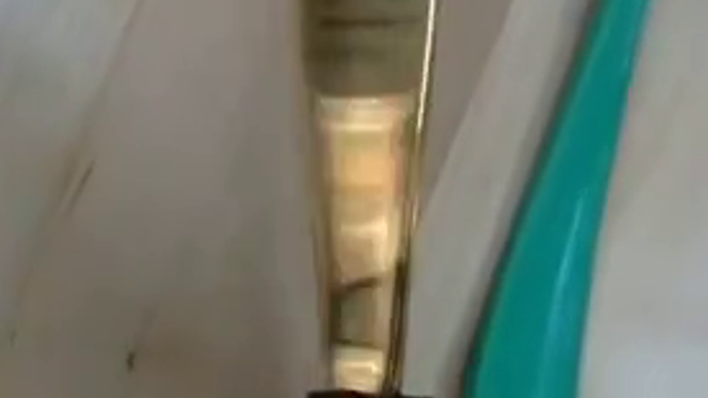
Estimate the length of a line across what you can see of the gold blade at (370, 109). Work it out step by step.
True span ≈ 1.6 cm
Endpoints: (310, 110), (423, 109)
Span in the image = sqrt((423 - 310)^2 + (110 - 109)^2) = 113 px
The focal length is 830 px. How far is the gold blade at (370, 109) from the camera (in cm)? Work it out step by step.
Distance from the camera = focal length * true span / span in the image = 830 * 1.6 / 113 = 11.8 cm
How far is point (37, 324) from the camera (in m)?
0.103
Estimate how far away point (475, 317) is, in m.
0.125
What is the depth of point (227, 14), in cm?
10.6
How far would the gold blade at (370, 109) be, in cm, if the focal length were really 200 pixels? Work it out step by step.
Distance from the camera = focal length * true span / span in the image = 200 * 1.6 / 113 = 2.8 cm
